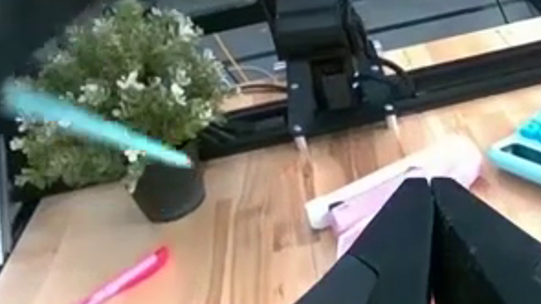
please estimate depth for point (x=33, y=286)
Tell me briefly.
0.602 m from the camera.

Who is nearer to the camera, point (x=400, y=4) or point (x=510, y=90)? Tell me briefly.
Should be point (x=510, y=90).

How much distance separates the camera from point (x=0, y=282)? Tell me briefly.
Depth: 0.619 m.

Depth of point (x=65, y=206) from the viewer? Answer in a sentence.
It's roughly 0.705 m from the lens.

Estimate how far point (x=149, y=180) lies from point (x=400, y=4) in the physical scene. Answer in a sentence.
The distance is about 2.815 m.

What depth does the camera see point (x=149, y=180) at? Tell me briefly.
0.590 m.

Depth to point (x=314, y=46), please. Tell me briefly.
Close to 0.651 m.

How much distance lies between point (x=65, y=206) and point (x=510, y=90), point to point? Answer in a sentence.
That's roughly 0.519 m.

